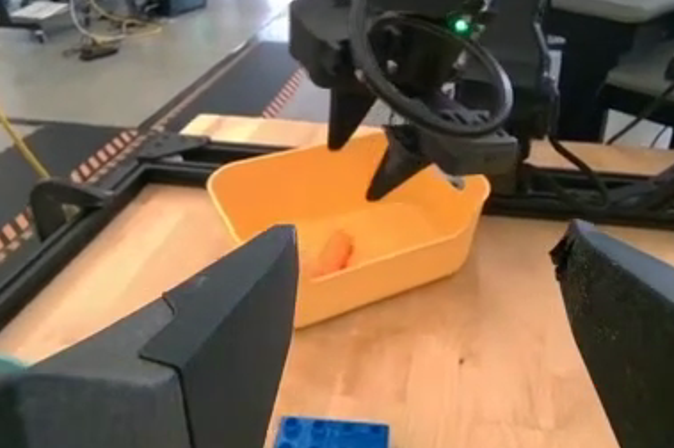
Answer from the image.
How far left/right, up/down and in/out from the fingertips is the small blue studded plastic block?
38 mm to the left, 200 mm down and 146 mm forward, relative to the hand.
